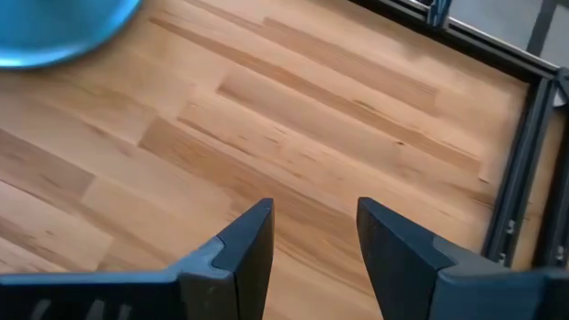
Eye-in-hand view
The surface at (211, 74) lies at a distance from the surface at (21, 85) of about 8.2in.
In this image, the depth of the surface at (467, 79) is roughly 14.4in.
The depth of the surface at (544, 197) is 13.1in.
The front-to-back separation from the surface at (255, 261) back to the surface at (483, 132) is 11.0in.
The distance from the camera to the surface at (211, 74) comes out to 13.7in.
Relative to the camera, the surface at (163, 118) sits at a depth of 13.1in.
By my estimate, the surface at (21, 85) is 13.1in from the camera.
